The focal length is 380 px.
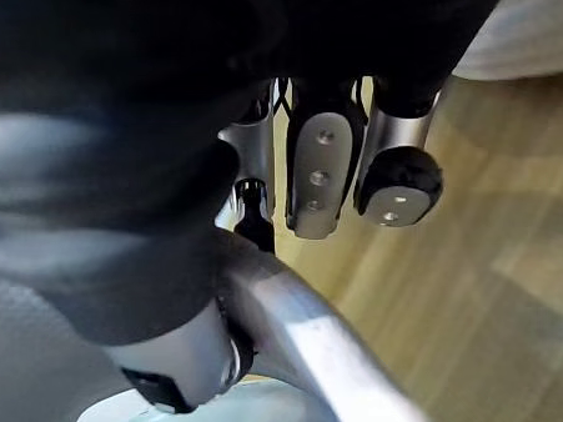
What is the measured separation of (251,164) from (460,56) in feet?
0.215

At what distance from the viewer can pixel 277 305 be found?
7.8cm

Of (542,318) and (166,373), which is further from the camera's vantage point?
(542,318)

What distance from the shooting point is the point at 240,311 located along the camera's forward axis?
84mm

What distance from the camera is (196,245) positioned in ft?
0.207

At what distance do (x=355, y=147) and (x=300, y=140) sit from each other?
0.015 meters

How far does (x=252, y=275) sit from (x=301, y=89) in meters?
0.044

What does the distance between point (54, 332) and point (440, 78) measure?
0.328ft

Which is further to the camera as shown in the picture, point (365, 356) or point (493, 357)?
point (493, 357)

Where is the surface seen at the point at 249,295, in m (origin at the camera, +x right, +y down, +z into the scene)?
(-0.007, 0.018, 0.081)

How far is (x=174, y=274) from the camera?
0.062 m

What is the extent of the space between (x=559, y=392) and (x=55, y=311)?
0.405 ft

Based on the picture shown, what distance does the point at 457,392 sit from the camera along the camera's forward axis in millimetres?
122

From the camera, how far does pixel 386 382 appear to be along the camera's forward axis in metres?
0.071

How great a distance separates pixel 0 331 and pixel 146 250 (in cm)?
4.6

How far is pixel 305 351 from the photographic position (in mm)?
73

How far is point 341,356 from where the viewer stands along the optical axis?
73 millimetres

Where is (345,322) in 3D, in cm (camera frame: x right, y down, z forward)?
(1.4, 2.4, 8.1)

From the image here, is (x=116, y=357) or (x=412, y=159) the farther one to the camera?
(x=412, y=159)

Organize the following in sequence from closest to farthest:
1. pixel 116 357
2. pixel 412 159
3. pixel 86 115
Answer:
pixel 86 115, pixel 116 357, pixel 412 159

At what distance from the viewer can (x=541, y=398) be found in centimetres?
10.3

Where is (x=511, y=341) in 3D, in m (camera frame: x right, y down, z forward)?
(0.069, 0.040, 0.114)

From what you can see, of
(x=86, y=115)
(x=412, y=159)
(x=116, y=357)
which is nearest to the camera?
(x=86, y=115)
